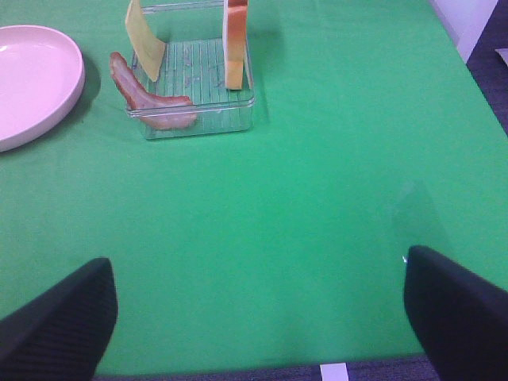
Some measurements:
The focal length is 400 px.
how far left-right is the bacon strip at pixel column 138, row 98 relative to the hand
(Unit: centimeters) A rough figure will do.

11 centimeters to the left

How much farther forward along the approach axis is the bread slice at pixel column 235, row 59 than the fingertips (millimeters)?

360 millimeters

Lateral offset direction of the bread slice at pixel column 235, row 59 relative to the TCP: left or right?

left

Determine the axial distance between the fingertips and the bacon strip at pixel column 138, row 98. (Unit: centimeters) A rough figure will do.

32 centimeters

